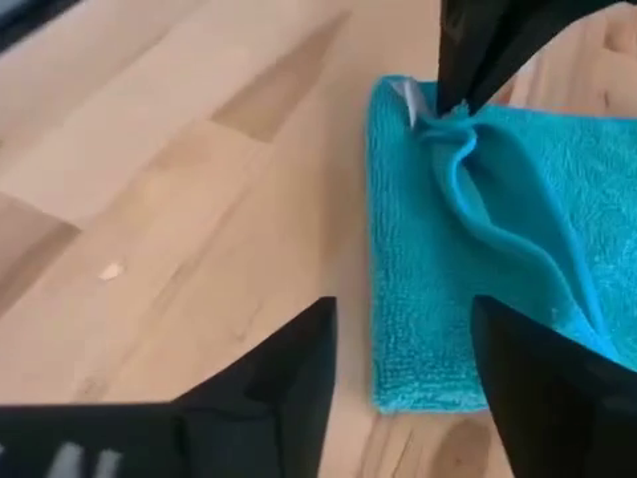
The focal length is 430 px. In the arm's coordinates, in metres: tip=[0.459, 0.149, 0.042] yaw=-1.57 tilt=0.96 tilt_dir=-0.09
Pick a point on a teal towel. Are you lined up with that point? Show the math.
Teal towel: pixel (601, 219)
Spot straight below the gripper: (379, 366)
Error right in the image ≈ 0.099 m
Error up in the image ≈ 0.068 m
Image right, in the arm's axes = (cos(yaw), sin(yaw)) = (cos(-1.57), sin(-1.57)) = (0.001, -1.000)
Image up, in the arm's axes = (-sin(yaw), cos(yaw)) = (1.000, 0.001)
Move = error right · image right + error up · image up = 0.099 · (0.001, -1.000) + 0.068 · (1.000, 0.001) = (0.068, -0.099) m
Goal = tip + move = (0.459, 0.149) + (0.068, -0.099) = (0.527, 0.050) m
Distance to move = √(0.068² + (-0.099)²) = 0.120 m
Lined up (within 0.02 m)? 0.120 ≥ 0.02, so no
